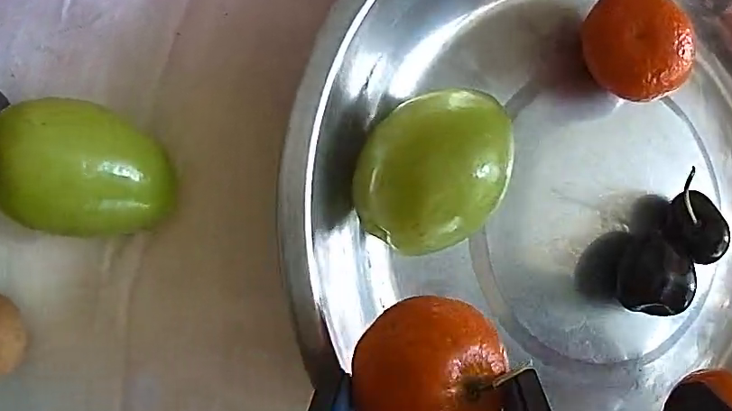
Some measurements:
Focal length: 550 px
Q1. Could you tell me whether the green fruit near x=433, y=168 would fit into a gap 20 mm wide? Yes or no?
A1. no

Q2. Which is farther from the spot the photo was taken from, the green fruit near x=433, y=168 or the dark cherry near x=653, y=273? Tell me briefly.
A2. The farther one is the dark cherry.

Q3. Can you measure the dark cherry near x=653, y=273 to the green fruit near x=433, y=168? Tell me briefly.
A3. Roughly 87 mm.

